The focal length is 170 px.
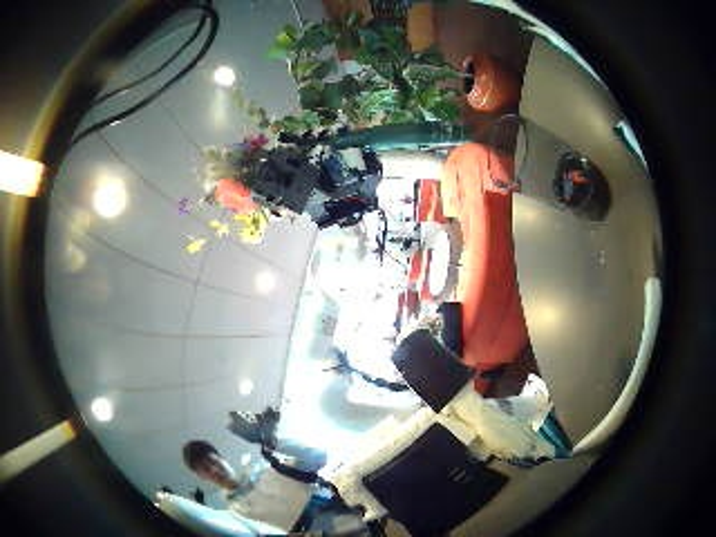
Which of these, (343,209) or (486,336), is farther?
(486,336)

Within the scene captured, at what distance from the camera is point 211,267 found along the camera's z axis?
1384 mm

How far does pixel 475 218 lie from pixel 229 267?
2.283 metres

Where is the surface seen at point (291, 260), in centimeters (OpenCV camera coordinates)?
(-105.1, -6.5, 281.4)

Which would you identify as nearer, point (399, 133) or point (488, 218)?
point (399, 133)

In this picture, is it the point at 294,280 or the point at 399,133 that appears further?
the point at 294,280

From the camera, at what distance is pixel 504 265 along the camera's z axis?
0.713 m

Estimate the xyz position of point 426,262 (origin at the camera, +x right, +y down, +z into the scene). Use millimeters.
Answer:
(1358, -28, 2983)

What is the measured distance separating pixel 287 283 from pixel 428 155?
126.09 inches

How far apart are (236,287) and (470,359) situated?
7.715 ft

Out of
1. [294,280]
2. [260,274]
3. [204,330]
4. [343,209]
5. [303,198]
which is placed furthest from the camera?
[294,280]

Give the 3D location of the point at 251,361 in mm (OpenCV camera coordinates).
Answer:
(-1421, 1361, 1937)

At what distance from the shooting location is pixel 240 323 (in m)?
1.792

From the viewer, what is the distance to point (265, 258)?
2.173 metres

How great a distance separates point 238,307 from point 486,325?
2.389 m

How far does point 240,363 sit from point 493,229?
2856 mm

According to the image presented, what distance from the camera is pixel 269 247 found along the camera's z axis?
2.246 m

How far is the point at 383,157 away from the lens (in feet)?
8.423

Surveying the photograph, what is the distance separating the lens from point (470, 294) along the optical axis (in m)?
0.887

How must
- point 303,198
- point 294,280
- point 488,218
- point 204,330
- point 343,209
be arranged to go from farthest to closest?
point 294,280
point 204,330
point 488,218
point 343,209
point 303,198

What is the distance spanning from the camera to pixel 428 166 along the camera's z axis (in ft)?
7.915

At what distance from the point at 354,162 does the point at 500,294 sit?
1.019 metres

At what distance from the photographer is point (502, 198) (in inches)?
28.24
